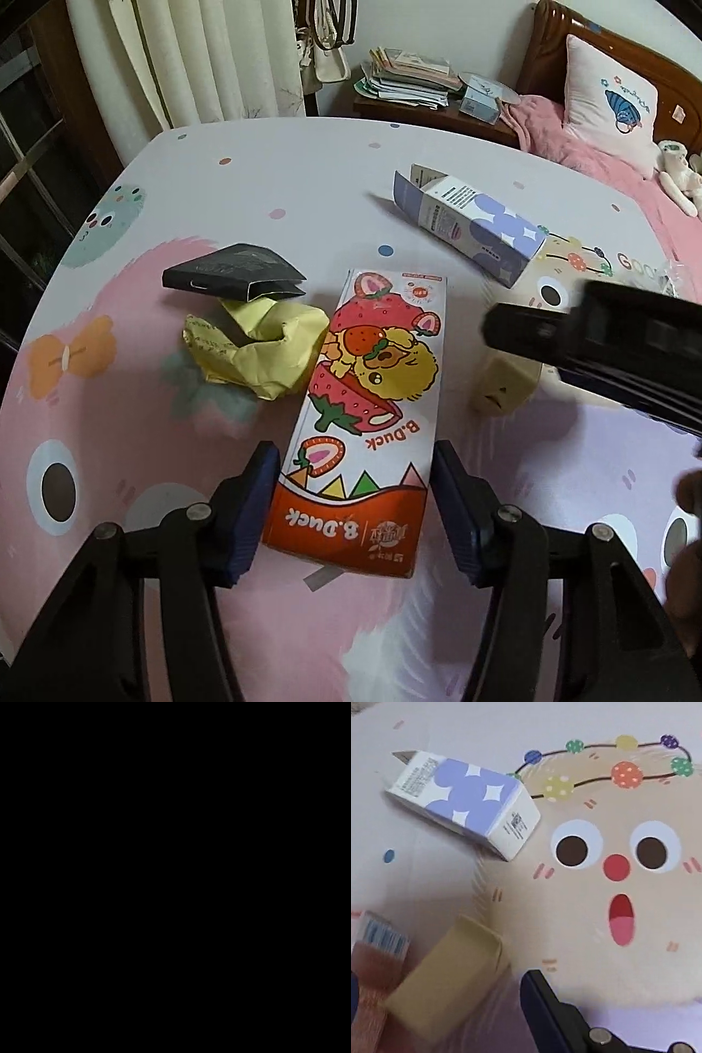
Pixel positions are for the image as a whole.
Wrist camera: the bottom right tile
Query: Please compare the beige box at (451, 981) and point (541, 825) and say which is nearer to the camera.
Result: The beige box at (451, 981).
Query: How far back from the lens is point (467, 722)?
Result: Approximately 22.8 centimeters.
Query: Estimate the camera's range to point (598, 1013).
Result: Approximately 13.7 centimeters.
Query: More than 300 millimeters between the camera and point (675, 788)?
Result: No.
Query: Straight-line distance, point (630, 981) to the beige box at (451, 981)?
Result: Approximately 8.6 centimeters.
